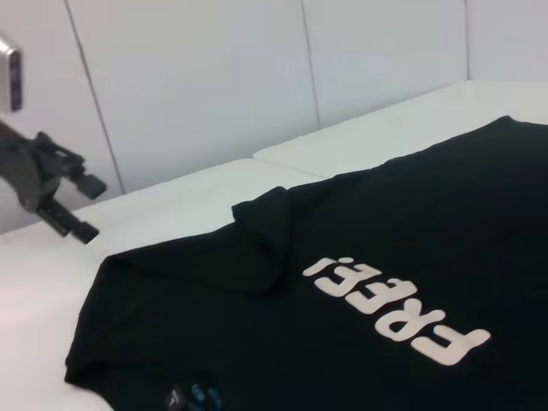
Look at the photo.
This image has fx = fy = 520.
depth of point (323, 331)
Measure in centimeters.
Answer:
The camera sees point (323, 331) at a depth of 38.6 cm.
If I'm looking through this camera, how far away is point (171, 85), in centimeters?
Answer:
From the viewpoint of this photo, point (171, 85) is 85.2 cm away.
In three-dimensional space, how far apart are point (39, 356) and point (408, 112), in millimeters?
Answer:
A string stretched from point (39, 356) to point (408, 112) would measure 780 mm.
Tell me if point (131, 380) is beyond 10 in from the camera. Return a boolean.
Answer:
True
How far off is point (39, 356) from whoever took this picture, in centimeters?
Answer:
The range from the camera to point (39, 356) is 42.2 cm.
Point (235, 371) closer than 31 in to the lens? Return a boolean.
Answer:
True
